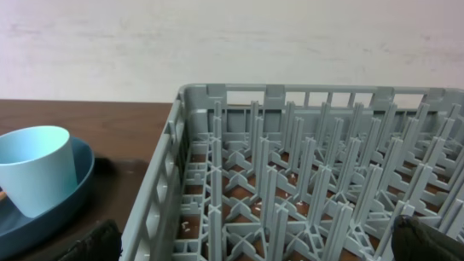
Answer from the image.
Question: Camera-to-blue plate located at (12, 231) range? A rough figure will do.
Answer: 24 centimeters

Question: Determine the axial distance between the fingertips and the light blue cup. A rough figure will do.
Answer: 16 centimeters

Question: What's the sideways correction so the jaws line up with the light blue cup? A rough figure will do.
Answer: 21 centimeters to the left

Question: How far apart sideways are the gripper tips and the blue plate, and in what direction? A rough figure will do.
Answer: 21 centimeters to the left

